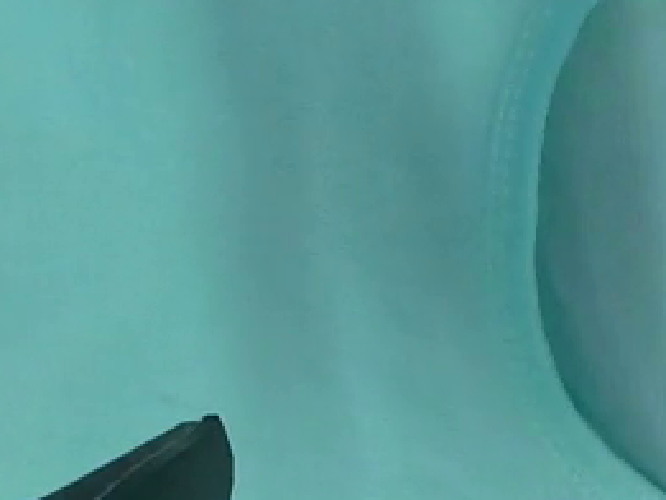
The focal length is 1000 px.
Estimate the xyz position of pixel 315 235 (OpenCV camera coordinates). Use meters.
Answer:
(-0.003, -0.003, 0.205)

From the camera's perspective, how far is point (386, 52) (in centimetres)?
19.5

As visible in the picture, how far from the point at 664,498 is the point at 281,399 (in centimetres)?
8.3

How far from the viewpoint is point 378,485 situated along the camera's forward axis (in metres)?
0.211

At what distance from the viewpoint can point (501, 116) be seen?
192 mm

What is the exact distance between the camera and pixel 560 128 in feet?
0.622

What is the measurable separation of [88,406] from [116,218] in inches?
1.66

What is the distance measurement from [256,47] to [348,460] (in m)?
0.086

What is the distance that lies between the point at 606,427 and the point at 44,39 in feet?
0.444

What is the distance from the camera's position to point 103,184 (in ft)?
0.701

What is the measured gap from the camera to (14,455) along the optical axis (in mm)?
230

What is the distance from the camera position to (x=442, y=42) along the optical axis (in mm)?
192

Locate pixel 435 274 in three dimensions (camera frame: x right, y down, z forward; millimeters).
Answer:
(21, 5, 200)

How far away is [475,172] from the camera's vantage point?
0.195 m

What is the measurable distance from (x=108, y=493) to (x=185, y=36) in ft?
0.370

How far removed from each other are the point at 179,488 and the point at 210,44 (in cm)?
10.0

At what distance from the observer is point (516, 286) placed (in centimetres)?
19.7

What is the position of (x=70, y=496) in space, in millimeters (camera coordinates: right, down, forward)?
(-29, 27, 115)
